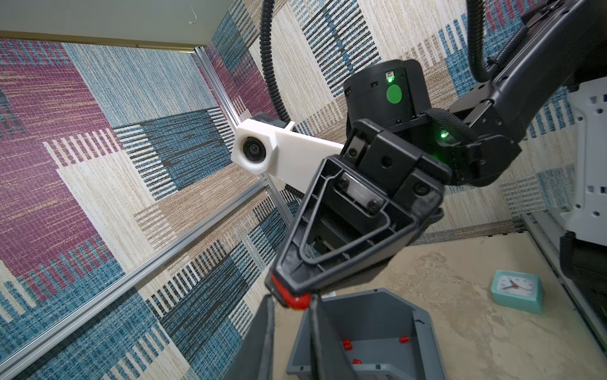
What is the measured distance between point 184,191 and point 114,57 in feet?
1.323

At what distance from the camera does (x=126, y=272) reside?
51.4 cm

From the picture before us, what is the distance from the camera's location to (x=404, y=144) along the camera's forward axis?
4.75 inches

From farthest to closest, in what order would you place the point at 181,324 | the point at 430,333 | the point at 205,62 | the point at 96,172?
the point at 205,62 → the point at 181,324 → the point at 96,172 → the point at 430,333

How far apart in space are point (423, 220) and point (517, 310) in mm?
486

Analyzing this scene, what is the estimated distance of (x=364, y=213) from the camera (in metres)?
0.115

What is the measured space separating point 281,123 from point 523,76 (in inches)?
8.43

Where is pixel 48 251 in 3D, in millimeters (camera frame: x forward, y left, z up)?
(426, 493, -127)

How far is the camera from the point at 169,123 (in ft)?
2.234

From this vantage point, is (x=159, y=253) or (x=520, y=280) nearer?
(x=520, y=280)

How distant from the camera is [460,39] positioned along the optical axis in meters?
0.488

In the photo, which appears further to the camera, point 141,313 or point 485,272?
point 141,313

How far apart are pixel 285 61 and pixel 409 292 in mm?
720

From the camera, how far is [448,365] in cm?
37.0

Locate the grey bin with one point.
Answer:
(361, 313)

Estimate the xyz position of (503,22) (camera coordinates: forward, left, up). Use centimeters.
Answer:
(45.5, -45.0, 32.6)

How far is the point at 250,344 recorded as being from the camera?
60 millimetres

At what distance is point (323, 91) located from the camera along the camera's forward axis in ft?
2.204
